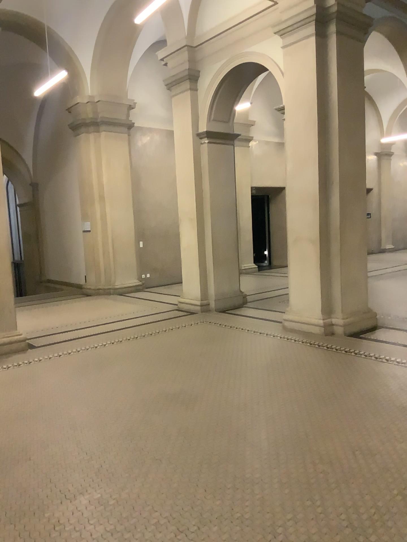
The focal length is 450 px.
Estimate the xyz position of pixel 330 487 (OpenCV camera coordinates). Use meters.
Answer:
(0.74, 1.29, 2.61)

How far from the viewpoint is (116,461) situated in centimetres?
303

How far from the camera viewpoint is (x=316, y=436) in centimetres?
321

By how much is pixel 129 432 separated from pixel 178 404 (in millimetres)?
589

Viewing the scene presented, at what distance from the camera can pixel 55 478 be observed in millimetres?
2867

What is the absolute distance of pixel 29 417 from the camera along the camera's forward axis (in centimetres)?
382

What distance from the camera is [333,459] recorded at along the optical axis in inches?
114

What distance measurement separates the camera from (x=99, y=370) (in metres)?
4.89

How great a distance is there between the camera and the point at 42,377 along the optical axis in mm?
4789

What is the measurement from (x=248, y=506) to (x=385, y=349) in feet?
10.2

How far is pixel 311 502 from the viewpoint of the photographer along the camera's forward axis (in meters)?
2.49

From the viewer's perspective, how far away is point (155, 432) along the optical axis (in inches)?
135

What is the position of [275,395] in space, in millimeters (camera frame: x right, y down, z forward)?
(646, 1161, 3988)

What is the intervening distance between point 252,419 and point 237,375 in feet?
3.39

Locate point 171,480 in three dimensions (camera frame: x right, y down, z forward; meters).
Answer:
(-0.19, 1.33, 2.77)
